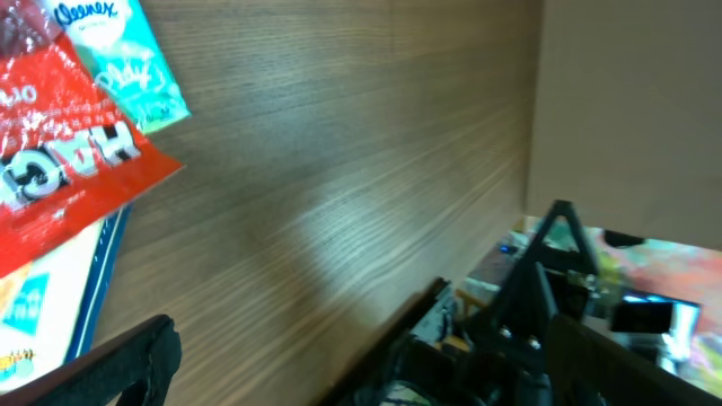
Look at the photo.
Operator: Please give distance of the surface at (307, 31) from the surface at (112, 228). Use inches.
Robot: 8.0 in.
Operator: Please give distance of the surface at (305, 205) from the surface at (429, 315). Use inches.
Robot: 11.3 in.
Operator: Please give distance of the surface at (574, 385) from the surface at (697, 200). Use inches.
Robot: 30.9 in.
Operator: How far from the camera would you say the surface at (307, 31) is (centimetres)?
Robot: 29.6 cm.
